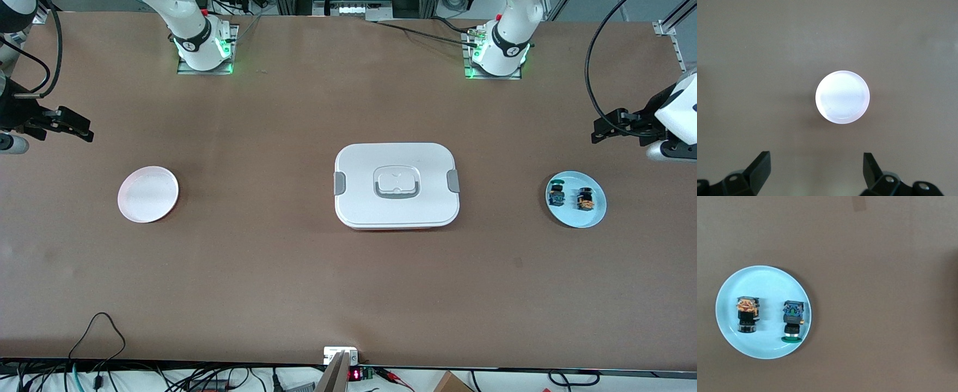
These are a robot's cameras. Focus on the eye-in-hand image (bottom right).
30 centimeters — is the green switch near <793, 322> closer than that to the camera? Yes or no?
no
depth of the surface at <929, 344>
56.3 centimeters
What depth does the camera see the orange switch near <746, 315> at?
55.9 centimeters
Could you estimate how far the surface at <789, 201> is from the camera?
55.0 centimeters
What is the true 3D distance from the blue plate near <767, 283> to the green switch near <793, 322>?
9.2 centimeters
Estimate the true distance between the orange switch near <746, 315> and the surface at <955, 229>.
42.3 centimeters
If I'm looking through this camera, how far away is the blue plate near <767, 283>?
57.5 centimeters
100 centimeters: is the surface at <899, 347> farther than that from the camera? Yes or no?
no
